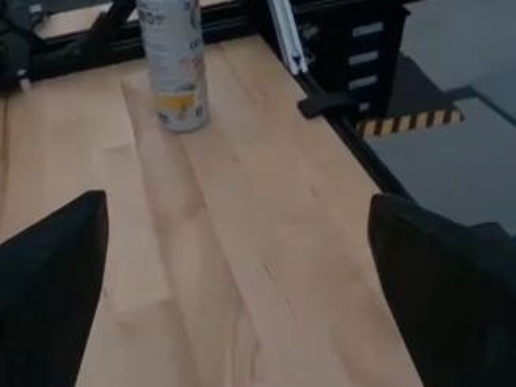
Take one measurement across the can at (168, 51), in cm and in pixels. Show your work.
Physical span ≈ 5.5 cm
Edge pixels: (146, 54), (203, 47)
Span in pixels = √((203 - 146)² + (54 - 47)²) = 57 px
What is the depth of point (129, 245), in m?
0.426
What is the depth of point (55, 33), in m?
0.723
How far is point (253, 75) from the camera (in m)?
0.613
